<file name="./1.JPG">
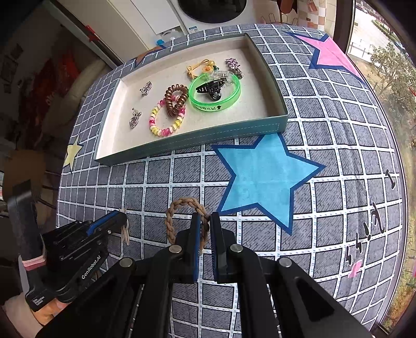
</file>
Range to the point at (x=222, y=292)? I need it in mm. 150
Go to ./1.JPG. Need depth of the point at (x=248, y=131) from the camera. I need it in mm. 171
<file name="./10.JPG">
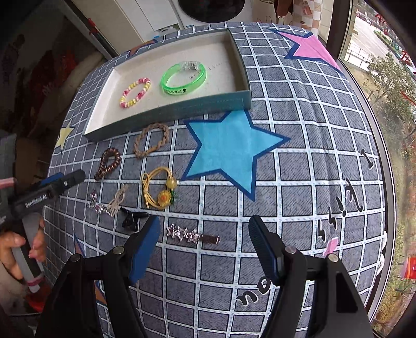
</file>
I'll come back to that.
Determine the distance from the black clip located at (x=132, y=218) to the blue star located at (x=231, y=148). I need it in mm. 147
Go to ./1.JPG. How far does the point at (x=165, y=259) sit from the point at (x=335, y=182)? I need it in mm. 187
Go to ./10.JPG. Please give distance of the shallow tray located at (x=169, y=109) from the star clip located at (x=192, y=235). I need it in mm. 157
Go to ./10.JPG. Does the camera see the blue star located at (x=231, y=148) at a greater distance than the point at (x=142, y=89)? nope
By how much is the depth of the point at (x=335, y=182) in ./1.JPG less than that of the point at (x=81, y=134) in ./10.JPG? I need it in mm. 150
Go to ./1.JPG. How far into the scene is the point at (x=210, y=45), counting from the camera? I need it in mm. 226
